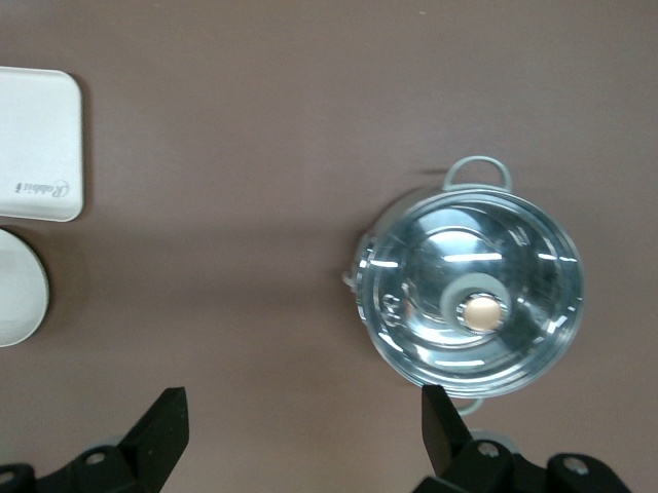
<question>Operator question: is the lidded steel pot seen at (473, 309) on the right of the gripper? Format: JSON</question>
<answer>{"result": true}</answer>
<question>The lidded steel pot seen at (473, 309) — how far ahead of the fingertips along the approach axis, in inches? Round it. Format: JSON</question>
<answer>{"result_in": 9}</answer>
